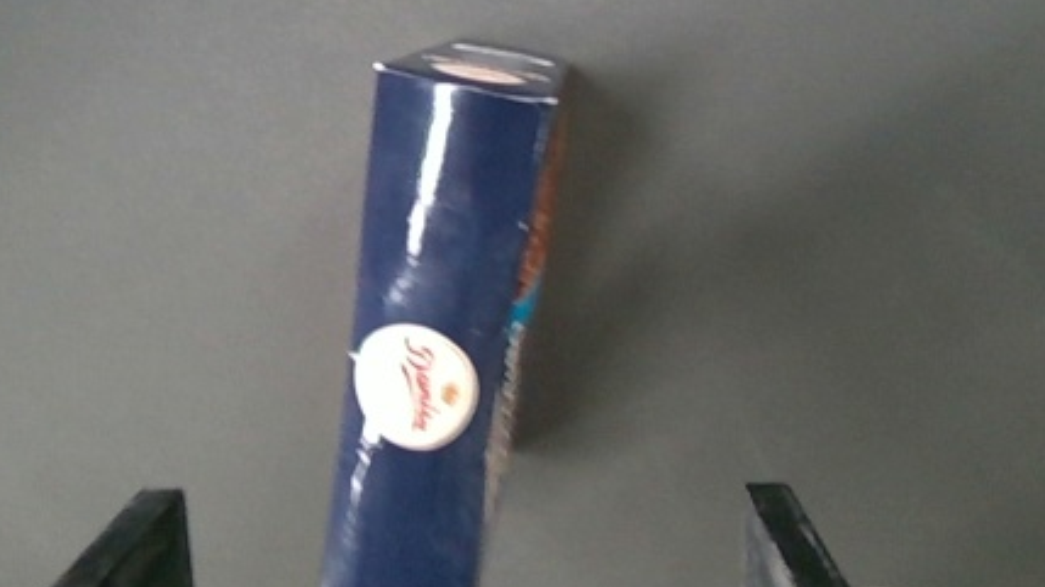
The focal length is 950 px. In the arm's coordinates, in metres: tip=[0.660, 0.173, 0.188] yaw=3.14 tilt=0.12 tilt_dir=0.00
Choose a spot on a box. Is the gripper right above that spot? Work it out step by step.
Box: at (444, 342)
Going straight down, the gripper lands at: (507, 353)
Error right in the picture: about -0.014 m
Error up in the picture: about 0.005 m
Picture right, in the arm's axes = (cos(yaw), sin(yaw)) = (cos(3.14), sin(3.14)) = (-1.000, 0.002)
Picture up, in the arm's axes = (-sin(yaw), cos(yaw)) = (-0.002, -1.000)
Move = error right * picture right + error up * picture up = -0.014 * (-1.000, 0.002) + 0.005 * (-0.002, -1.000) = (0.014, -0.005) m
Target = tip + move = (0.660, 0.173) + (0.014, -0.005) = (0.674, 0.168) m
Distance to move = sqrt(0.014^2 + (-0.005)^2) = 0.015 m
Lined up (within 0.02 m)? 0.015 < 0.02, so yes
